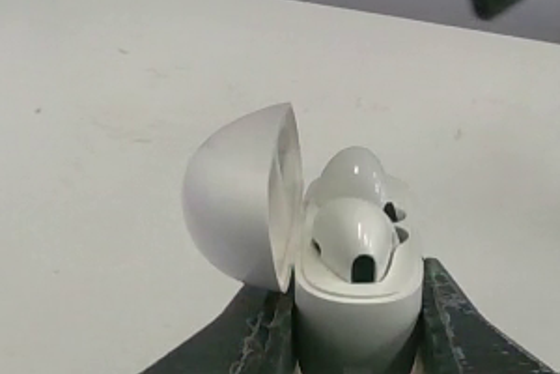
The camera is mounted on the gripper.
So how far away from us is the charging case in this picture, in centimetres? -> Approx. 11.0 cm
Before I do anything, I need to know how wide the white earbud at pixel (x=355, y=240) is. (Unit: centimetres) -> Approx. 1.4 cm
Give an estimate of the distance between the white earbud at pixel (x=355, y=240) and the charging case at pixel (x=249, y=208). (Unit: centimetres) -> Approx. 1.7 cm
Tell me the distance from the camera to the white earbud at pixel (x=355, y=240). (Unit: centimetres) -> Approx. 11.3 cm
